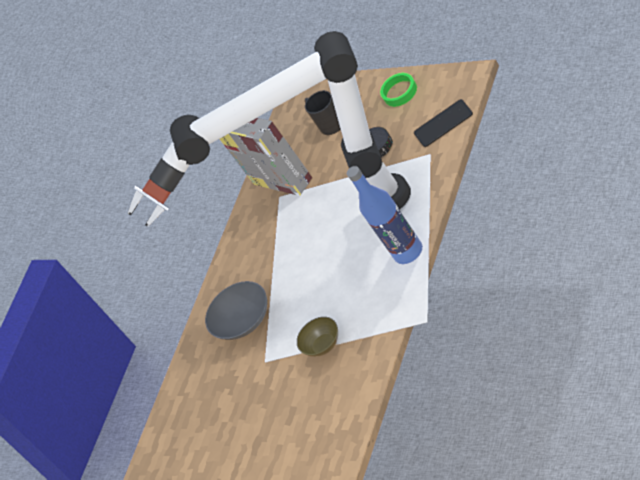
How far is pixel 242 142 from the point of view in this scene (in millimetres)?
4561

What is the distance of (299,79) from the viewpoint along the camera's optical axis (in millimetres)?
4178

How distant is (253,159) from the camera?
461.3 cm

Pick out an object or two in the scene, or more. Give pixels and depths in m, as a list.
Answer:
- phone (443,123): 4.563 m
- bottle (386,219): 4.229 m

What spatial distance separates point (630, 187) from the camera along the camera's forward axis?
5363mm

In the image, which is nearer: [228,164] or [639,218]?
[639,218]

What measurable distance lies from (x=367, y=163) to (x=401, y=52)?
1.887 meters

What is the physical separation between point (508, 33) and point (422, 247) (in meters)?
1.817

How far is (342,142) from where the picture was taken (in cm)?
438.7

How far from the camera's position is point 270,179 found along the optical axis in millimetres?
4660

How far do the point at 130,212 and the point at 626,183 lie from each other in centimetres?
167.6

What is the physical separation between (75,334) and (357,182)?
172.9 centimetres

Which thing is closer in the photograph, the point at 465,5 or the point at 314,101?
the point at 314,101

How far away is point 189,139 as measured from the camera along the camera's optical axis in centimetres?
427.0

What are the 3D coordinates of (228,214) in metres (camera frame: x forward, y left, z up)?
(6.072, 0.297, 0.083)

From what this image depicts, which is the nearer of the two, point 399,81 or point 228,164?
point 399,81

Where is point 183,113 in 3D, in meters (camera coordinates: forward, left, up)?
(6.497, 0.473, 0.439)

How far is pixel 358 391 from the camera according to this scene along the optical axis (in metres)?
4.173
